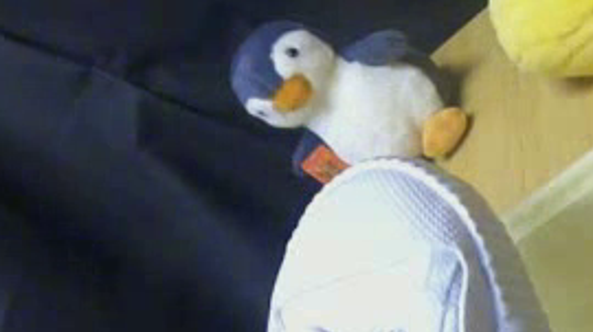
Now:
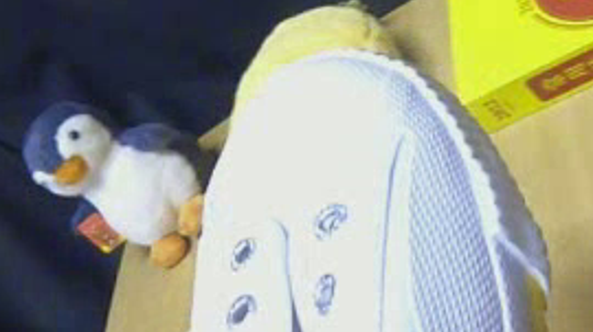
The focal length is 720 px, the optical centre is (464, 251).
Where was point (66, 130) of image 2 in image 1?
[283, 48]
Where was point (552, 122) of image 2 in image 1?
out of view
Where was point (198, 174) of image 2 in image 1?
[448, 89]
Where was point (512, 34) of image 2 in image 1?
out of view
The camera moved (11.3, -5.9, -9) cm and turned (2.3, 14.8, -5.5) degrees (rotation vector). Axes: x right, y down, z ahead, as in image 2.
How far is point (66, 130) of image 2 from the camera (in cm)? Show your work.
Match in image 1: (283, 48)
Lens distortion: too large to triangulate
Estimated depth: about 60.9 cm
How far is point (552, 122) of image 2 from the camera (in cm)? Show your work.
Match in image 1: out of view, so can't triangulate
Estimated depth: about 48.5 cm
